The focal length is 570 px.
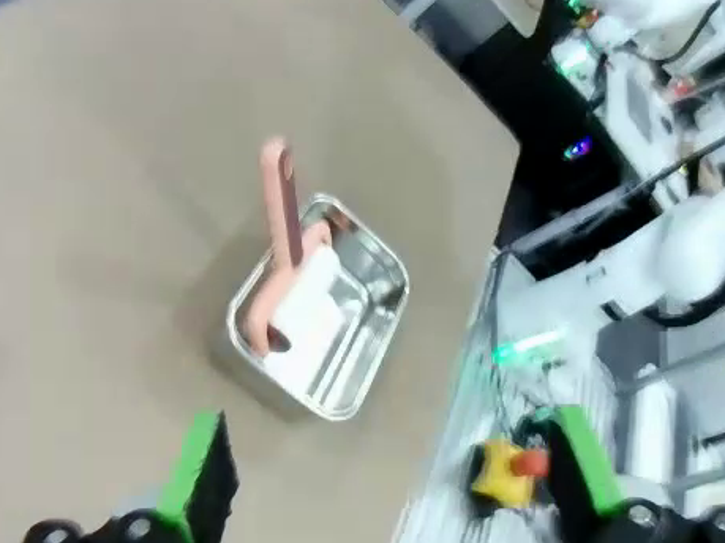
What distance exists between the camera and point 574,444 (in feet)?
0.386

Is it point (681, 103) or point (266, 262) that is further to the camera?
point (681, 103)

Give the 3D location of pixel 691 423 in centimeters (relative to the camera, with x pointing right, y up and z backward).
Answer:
(80.3, -37.8, -121.9)

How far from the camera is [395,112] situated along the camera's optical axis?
73.6 centimetres

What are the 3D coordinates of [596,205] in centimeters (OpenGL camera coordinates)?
(82.2, 23.0, -190.3)

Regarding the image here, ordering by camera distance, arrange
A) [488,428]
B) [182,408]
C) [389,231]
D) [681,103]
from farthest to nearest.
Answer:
[681,103] → [488,428] → [389,231] → [182,408]

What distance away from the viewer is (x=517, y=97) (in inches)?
93.91

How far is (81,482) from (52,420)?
0.148 ft

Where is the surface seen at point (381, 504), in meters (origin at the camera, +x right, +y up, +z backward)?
(0.016, -0.206, -0.480)

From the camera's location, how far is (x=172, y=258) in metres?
0.451

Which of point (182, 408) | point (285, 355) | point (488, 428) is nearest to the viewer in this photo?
point (182, 408)

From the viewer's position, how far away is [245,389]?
0.445 meters

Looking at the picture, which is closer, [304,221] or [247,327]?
[247,327]

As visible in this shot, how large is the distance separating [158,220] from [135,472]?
0.205m

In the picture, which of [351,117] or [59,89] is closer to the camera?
[59,89]

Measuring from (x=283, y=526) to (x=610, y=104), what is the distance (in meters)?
1.801

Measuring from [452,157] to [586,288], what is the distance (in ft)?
0.956

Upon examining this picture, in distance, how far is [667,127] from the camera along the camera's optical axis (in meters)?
2.235

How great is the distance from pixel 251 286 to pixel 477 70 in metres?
2.303

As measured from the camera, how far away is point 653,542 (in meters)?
0.086

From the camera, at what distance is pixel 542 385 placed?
92.3cm

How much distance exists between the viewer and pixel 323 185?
59.3cm

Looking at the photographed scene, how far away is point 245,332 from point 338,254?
0.158 metres
